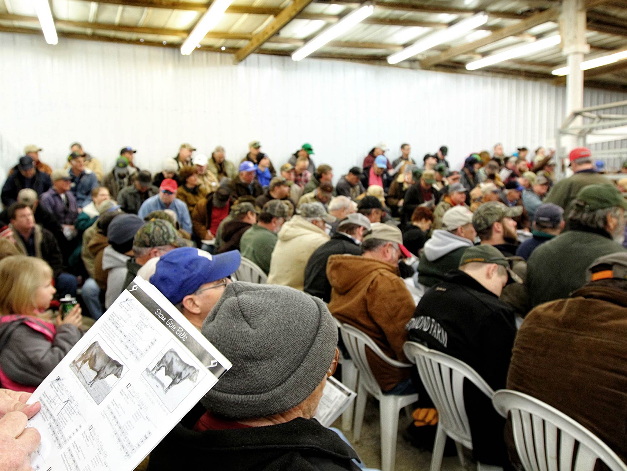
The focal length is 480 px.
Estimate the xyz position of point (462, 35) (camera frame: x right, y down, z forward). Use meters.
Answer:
(3.00, -4.03, 9.73)

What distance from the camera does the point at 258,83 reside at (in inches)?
398

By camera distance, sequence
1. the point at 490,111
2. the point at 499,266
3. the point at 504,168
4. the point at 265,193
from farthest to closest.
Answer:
the point at 490,111
the point at 504,168
the point at 265,193
the point at 499,266

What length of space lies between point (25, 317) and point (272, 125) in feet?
28.6

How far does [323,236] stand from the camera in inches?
144

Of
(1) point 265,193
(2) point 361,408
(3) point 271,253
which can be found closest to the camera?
(2) point 361,408

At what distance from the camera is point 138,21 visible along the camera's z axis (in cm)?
800

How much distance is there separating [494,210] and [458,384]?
5.03 ft

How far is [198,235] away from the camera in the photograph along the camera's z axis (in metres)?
6.15

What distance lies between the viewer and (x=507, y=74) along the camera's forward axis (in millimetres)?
12812

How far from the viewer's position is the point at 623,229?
295 cm

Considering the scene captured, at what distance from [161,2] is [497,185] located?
6.56m

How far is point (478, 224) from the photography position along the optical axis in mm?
3228

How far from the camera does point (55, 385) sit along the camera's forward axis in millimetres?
833

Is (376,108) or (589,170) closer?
(589,170)

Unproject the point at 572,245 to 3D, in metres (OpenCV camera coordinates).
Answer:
(1.35, 0.05, 2.53)

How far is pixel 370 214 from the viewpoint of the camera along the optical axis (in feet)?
14.8

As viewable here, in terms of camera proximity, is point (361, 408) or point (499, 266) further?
point (361, 408)

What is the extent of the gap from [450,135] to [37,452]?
12.5 metres

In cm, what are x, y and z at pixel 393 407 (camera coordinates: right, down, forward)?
(42, 91, 254)

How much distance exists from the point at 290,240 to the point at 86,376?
280cm

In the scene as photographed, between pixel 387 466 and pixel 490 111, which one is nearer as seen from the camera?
pixel 387 466

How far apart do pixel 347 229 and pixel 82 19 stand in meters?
6.89
